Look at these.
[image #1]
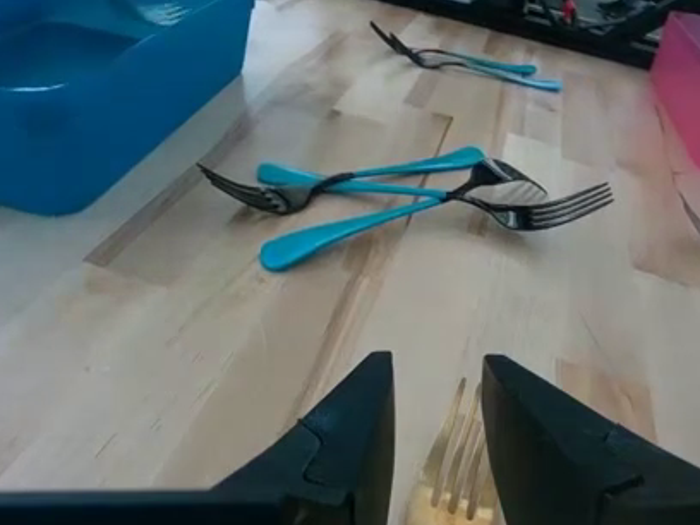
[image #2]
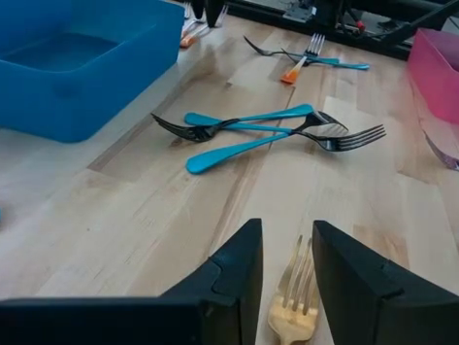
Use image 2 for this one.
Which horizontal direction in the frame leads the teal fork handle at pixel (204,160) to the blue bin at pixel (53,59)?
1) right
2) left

2

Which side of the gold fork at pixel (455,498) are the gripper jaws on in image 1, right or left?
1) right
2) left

2

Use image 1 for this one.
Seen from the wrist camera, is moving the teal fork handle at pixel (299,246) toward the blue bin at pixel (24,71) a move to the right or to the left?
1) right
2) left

2

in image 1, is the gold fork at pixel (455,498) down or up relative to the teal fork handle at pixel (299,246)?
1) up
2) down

2

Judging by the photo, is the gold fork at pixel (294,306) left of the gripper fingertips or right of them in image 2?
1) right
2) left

1

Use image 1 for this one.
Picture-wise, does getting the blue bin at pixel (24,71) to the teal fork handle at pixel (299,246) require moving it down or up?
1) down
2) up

1

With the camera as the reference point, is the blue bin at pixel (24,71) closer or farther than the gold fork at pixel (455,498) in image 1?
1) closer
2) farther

2

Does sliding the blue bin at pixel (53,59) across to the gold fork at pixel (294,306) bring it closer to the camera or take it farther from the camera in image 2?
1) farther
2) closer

2

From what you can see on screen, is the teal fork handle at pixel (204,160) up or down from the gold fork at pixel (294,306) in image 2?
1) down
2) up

2

